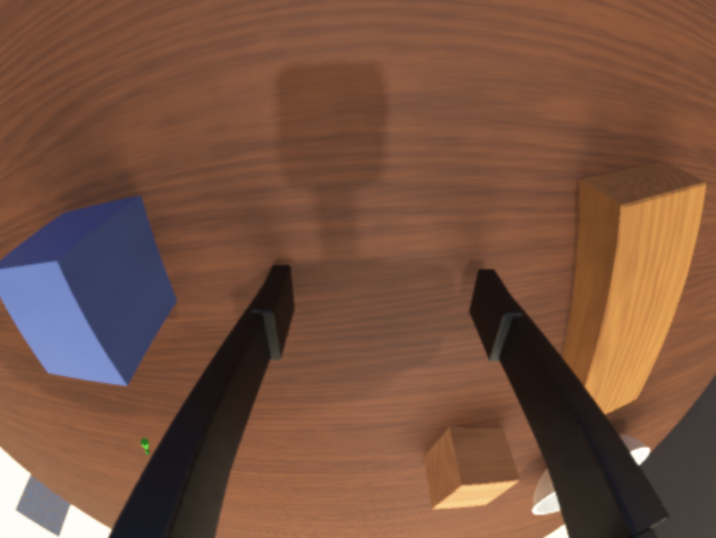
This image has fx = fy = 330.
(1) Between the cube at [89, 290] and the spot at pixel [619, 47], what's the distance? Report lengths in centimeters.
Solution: 20.8
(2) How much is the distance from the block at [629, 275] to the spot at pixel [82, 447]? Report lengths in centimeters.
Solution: 48.4
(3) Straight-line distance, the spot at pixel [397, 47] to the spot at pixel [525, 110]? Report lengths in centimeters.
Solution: 5.0
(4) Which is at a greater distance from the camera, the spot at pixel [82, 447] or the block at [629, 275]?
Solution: spot at pixel [82, 447]
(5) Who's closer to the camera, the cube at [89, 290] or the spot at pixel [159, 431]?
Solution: cube at [89, 290]
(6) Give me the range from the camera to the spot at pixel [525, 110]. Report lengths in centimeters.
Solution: 9.9
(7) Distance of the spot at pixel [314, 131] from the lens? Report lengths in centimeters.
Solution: 10.4
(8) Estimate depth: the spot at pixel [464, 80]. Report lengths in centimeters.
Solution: 9.4
